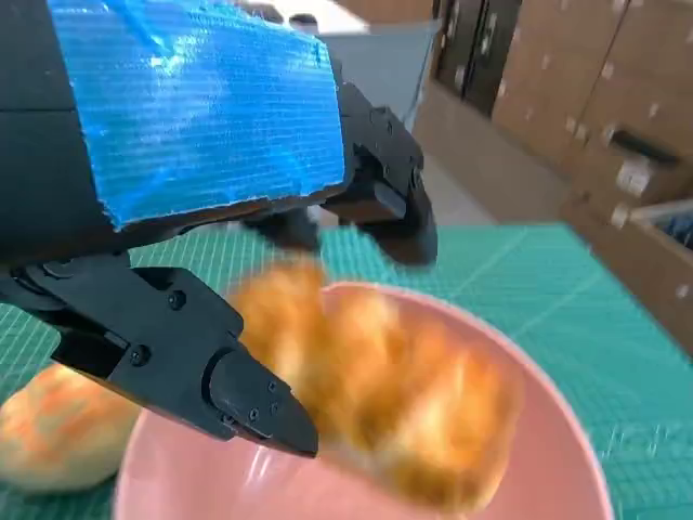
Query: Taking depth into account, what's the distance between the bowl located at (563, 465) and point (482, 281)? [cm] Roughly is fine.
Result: 24 centimetres
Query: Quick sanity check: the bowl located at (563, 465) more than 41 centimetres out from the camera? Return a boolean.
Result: false
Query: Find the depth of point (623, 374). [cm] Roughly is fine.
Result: 34 centimetres
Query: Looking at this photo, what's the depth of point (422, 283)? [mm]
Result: 406 millimetres
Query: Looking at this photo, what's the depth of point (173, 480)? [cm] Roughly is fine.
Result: 18 centimetres
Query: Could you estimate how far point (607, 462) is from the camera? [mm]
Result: 276 millimetres
